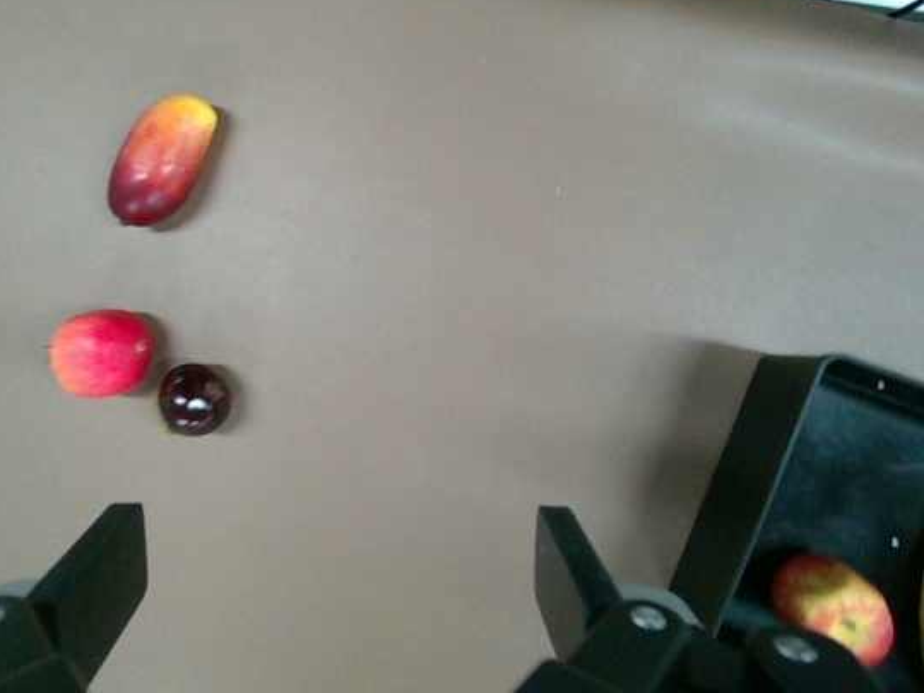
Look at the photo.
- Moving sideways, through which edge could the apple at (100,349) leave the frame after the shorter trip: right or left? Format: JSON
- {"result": "left"}
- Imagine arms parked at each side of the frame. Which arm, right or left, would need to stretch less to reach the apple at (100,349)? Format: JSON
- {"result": "left"}
